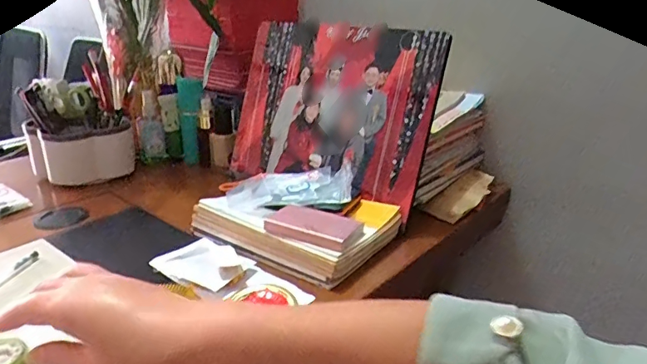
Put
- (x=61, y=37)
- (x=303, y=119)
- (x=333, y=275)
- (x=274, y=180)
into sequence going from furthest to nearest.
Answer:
1. (x=61, y=37)
2. (x=303, y=119)
3. (x=274, y=180)
4. (x=333, y=275)

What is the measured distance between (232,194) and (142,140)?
298 mm

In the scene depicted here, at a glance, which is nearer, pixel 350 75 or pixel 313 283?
pixel 313 283

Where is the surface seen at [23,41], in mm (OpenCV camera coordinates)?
(-1007, -471, 1628)

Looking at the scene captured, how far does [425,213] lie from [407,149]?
0.092 metres

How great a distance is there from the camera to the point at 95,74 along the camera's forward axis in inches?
31.18

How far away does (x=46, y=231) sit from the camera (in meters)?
0.601

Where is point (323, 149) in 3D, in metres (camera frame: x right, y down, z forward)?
(0.001, -0.044, 0.645)

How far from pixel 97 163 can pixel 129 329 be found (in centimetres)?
46.5

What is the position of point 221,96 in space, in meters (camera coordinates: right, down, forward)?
(-0.184, -0.154, 0.874)

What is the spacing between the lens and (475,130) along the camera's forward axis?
2.339 ft

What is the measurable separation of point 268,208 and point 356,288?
0.492 feet

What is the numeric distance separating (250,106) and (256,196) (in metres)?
0.193

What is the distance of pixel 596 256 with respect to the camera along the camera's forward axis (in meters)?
0.506

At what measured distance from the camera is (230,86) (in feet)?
2.802

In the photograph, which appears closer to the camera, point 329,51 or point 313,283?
point 313,283

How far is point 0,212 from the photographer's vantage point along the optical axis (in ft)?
2.037

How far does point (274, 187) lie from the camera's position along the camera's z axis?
589 millimetres

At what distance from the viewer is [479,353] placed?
297mm

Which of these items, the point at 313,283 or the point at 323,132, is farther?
the point at 323,132

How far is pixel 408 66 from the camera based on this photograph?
0.578 metres

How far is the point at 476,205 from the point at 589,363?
36.7 centimetres

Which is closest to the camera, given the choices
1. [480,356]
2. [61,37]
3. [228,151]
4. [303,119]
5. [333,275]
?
[480,356]
